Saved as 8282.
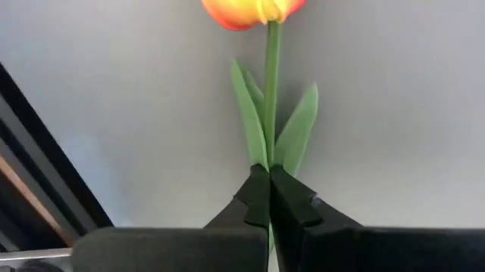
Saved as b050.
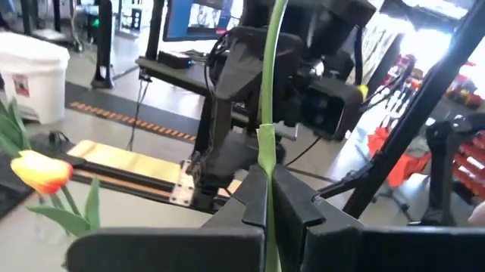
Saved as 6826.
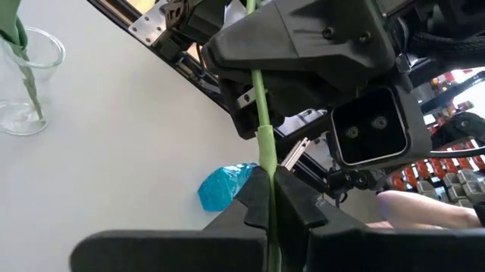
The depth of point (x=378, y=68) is eleven centimetres.
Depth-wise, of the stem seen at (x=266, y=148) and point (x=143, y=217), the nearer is the stem seen at (x=266, y=148).
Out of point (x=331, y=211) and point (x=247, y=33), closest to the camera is point (x=331, y=211).
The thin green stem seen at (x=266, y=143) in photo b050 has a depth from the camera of ten centimetres.
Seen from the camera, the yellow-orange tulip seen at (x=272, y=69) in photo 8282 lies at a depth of eight centimetres.
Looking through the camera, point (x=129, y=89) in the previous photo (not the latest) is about three hundred centimetres away.
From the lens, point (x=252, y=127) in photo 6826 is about twenty centimetres away.
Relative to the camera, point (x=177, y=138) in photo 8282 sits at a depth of ten centimetres.
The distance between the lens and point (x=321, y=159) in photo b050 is three hundred five centimetres.
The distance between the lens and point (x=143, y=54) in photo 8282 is eight centimetres.
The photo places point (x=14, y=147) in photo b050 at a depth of thirty-four centimetres.
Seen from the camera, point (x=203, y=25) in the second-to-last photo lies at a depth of one hundred five centimetres.
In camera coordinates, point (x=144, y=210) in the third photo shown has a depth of thirty-seven centimetres.
